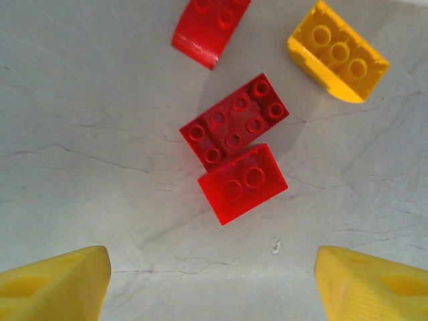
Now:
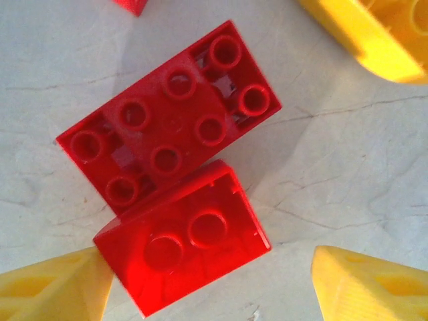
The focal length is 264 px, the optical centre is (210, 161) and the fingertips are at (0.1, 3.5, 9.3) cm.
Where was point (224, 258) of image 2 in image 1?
[262, 193]
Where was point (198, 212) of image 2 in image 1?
[249, 168]
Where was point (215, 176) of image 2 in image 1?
[258, 147]
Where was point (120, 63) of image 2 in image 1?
[201, 94]
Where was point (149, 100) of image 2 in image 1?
[225, 111]
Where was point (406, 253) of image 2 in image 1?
[369, 205]
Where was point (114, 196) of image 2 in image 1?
[208, 158]
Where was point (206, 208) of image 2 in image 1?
[253, 166]
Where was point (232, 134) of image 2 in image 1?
[265, 127]
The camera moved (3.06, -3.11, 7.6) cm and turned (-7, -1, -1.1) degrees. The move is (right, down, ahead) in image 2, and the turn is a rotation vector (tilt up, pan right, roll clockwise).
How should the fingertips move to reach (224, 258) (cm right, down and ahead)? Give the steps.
In image 1: (262, 193)
Lens distortion: small
Without the rotation = (262, 193) rotated by (7, 1, 1.1) degrees = (266, 162)
Parallax in y = 162 - 258 = -96 px
Pixels from centre = 162 - 161 = 1 px
Depth = (focal length × move down - pixels from centre × move ahead) / parallax = (264 × (-3.11) - 1 × 7.6) / (-96) = (-821.04 - 7.6) / (-96) = -828.64 / (-96) = 8.6 cm
Right of the camera = (x - centre x) × depth / focal length = (224 - 210) × 8.6 / 264 = 0.5 cm
Down from the camera = (y - centre y) × depth / focal length = (258 - 161) × 8.6 / 264 = 3.2 cm
From the fingertips = (right, down, depth) - fingertips = (0.5, 3.2, 8.6) - (0.1, 3.5, 9.3) = (0.4, -0.3, -0.7) cm
Between the fingers? yes
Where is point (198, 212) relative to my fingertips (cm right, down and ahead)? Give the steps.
In image 1: (249, 168)
Lens distortion: small
Without the rotation = (249, 168) rotated by (7, 1, 1.1) degrees = (254, 136)
Parallax in y = 136 - 212 = -76 px
Pixels from centre = 136 - 161 = -25 px
Depth = (focal length × move down - pixels from centre × move ahead) / parallax = (264 × (-3.11) - (-25) × 7.6) / (-76) = (-821.04 - (-190)) / (-76) = -631.04 / (-76) = 8.3 cm
Right of the camera = (x - centre x) × depth / focal length = (198 - 210) × 8.3 / 264 = -0.4 cm
Down from the camera = (y - centre y) × depth / focal length = (212 - 161) × 8.3 / 264 = 1.6 cm
From the fingertips = (right, down, depth) - fingertips = (-0.4, 1.6, 8.3) - (0.1, 3.5, 9.3) = (-0.5, -1.9, -1.0) cm
Between the fingers? no
